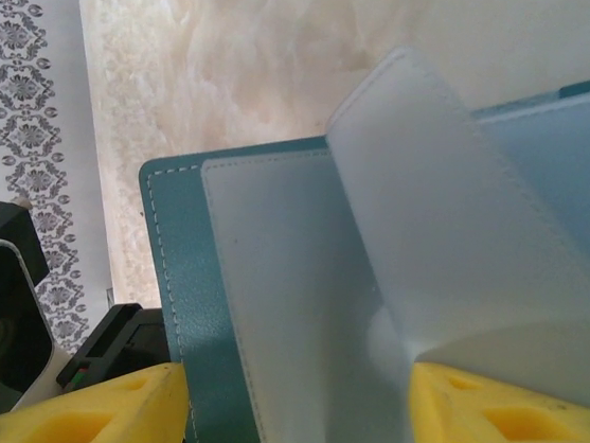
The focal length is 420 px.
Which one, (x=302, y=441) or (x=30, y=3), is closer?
(x=302, y=441)

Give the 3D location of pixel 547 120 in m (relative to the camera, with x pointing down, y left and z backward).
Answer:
(-0.017, -0.044, -0.071)

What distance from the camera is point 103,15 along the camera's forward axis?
0.38m

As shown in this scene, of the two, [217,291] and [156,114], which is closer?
[217,291]

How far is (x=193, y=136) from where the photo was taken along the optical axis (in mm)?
234

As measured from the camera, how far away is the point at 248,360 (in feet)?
0.31

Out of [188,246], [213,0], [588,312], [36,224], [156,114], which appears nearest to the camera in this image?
[588,312]

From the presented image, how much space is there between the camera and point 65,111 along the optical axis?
0.54m

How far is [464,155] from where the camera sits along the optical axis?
0.252 ft

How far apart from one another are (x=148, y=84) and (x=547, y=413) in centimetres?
29.5

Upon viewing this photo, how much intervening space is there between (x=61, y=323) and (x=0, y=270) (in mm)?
634

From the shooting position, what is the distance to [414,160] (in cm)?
8.2

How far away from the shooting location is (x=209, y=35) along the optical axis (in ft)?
0.65

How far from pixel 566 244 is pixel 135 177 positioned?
0.36 meters

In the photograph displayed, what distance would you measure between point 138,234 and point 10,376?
12.50 inches

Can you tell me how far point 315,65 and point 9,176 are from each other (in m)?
0.55

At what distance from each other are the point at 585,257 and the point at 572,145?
1.8 cm

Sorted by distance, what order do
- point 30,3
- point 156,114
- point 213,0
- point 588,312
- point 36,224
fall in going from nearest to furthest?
1. point 588,312
2. point 213,0
3. point 156,114
4. point 30,3
5. point 36,224

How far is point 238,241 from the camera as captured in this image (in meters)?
0.09

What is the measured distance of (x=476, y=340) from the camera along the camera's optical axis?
0.08 m

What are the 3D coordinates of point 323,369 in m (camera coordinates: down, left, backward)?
(0.034, -0.006, -0.094)

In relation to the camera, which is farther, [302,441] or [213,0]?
[213,0]

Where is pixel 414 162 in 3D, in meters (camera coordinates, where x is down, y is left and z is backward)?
(-0.011, -0.023, -0.082)
